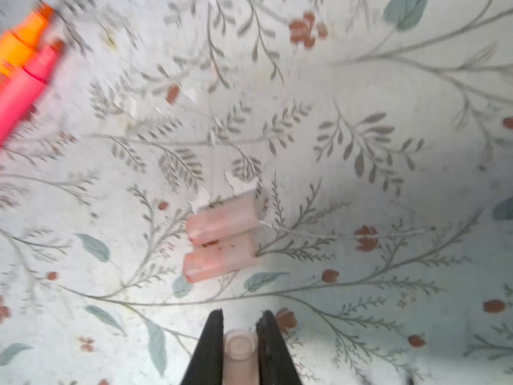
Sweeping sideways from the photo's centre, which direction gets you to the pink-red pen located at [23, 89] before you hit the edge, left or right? Left.
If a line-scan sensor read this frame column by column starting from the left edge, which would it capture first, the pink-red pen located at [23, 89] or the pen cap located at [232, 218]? The pink-red pen.
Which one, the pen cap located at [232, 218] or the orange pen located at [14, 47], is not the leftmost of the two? The pen cap.
